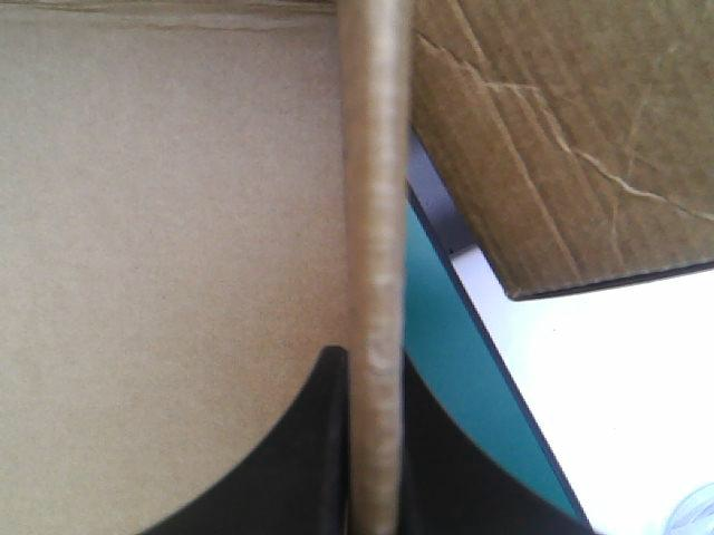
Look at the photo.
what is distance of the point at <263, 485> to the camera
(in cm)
7.0 cm.
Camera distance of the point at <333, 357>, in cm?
11.2 cm.
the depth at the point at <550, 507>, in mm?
65 mm.
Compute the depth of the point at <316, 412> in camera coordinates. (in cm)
8.9 cm.
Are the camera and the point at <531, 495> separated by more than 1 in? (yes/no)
Yes.
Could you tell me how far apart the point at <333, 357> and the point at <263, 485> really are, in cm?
4.3 cm.
